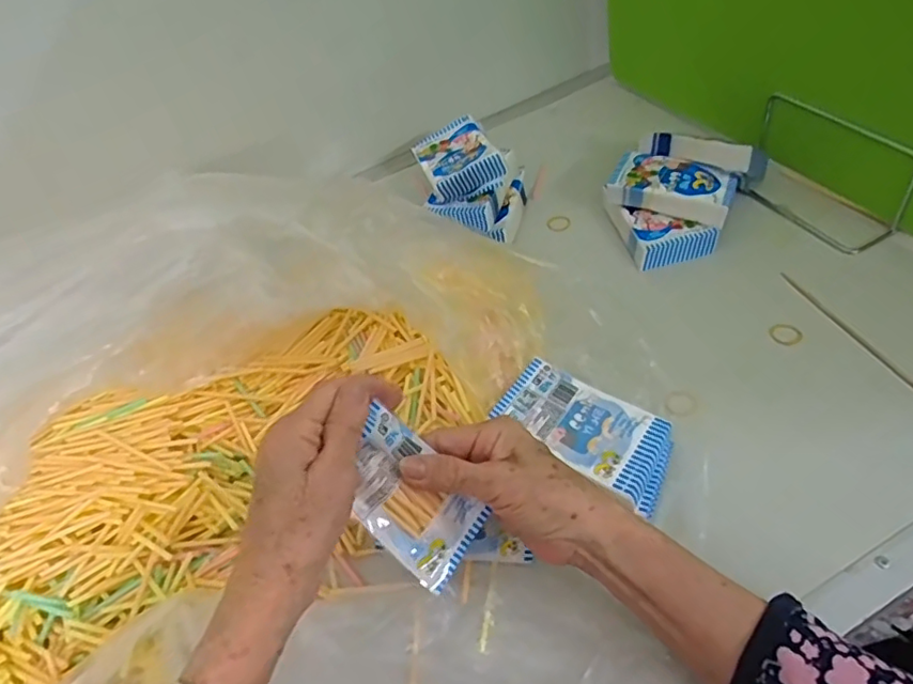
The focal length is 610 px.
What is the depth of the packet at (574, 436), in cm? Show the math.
Endpoints: (517, 378), (665, 477)
True size: about 12.8 cm
Size in the image = sqrt((665 - 517)^2 + (477 - 378)^2) = 178 px
Depth = focal length * true size / size in the image = 610 * 12.8 / 178 = 43.9 cm
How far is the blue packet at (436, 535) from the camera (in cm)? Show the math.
Endpoints: (375, 401), (437, 593)
True size: about 11.7 cm
Size in the image = sqrt((437 - 375)^2 + (593 - 401)^2) = 202 px
Depth = focal length * true size / size in the image = 610 * 11.7 / 202 = 35.3 cm
